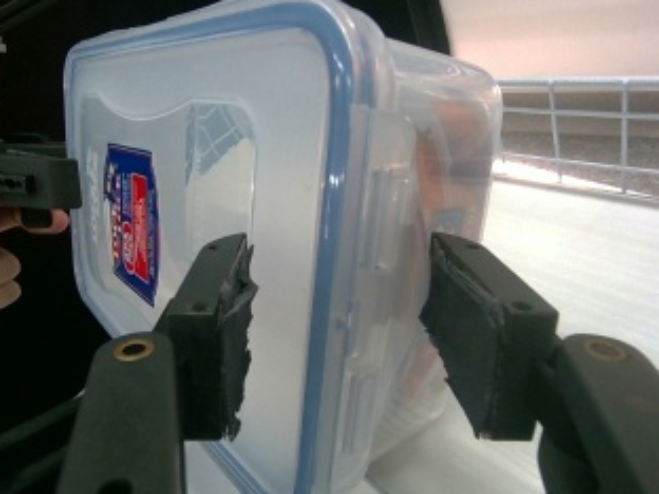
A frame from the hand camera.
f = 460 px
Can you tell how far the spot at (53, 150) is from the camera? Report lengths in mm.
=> The camera is 250mm from the spot at (53, 150).
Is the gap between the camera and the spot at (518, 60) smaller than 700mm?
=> no
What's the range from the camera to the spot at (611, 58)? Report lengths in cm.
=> Looks like 143.0cm.
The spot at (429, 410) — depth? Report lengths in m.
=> Depth: 0.158m.
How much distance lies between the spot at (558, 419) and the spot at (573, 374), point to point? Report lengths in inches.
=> About 0.3in, straight-line.
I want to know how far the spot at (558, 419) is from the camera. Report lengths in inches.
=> About 2.6in.
